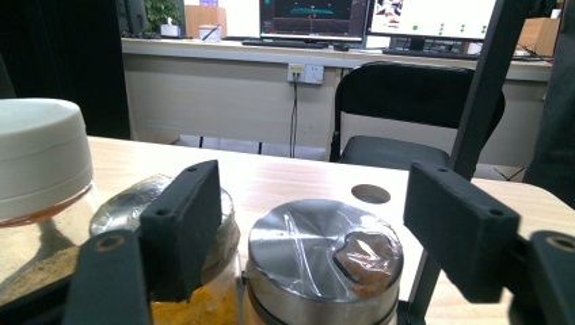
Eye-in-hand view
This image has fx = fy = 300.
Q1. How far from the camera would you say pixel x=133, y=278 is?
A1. 0.06 meters

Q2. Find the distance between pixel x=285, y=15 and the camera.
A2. 1.77 meters

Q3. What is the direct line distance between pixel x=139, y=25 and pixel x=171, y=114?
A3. 0.78 meters

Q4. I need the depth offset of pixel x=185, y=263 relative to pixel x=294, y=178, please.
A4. -0.40 meters

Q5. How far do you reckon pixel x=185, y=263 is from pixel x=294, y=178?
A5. 0.40 meters

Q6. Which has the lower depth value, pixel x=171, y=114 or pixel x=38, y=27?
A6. Pixel x=38, y=27

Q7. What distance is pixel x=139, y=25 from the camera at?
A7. 2.00 meters

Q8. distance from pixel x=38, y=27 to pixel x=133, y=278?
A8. 1.52 meters

